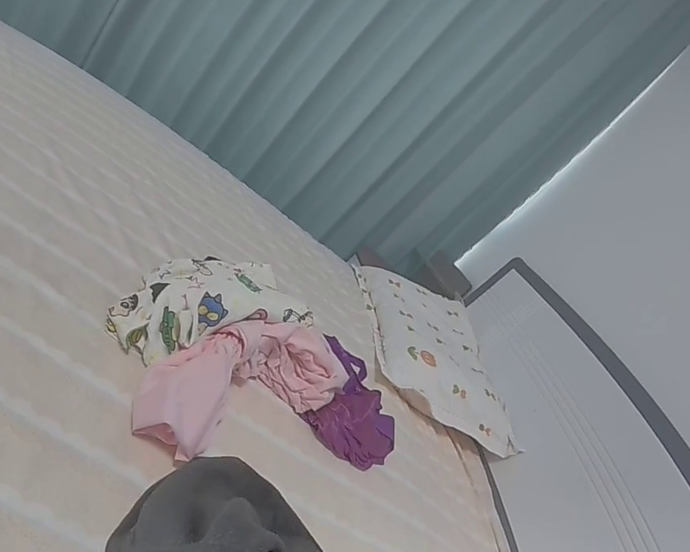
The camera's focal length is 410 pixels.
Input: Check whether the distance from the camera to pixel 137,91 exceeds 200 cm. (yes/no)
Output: No.
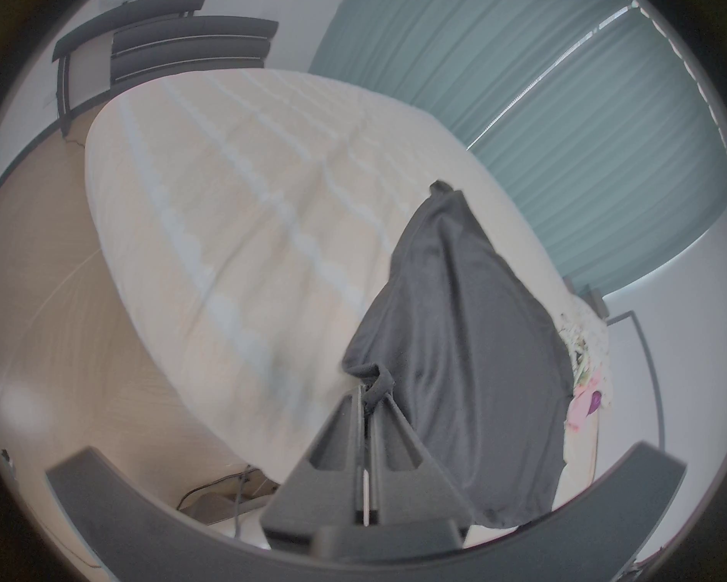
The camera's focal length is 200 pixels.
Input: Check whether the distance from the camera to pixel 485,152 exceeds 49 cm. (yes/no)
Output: Yes.
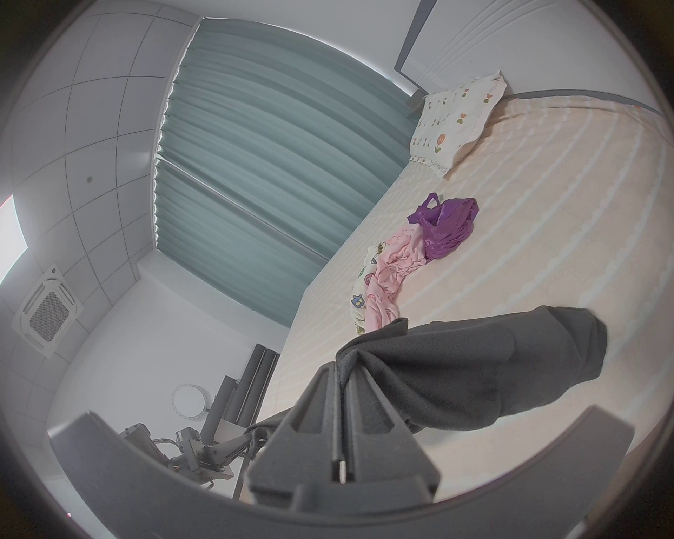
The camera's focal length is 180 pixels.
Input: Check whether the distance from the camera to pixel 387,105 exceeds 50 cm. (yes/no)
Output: Yes.
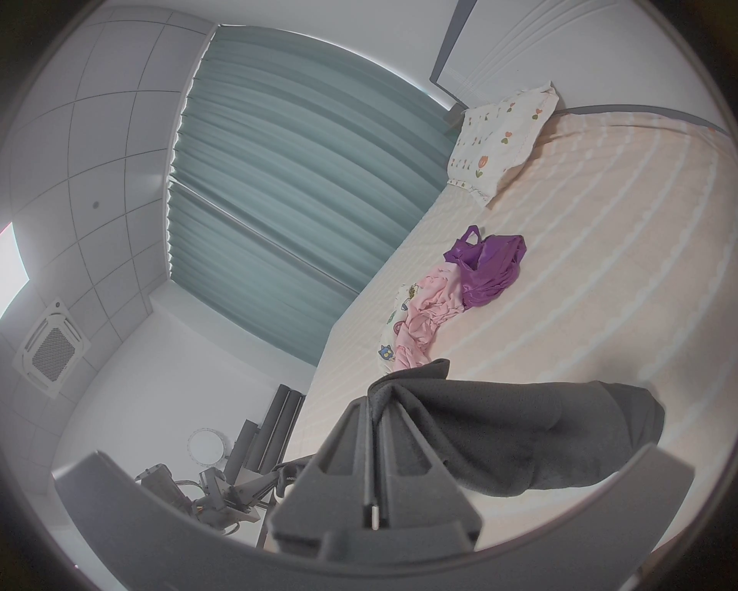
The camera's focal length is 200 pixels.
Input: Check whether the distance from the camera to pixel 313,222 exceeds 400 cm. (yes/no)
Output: No.
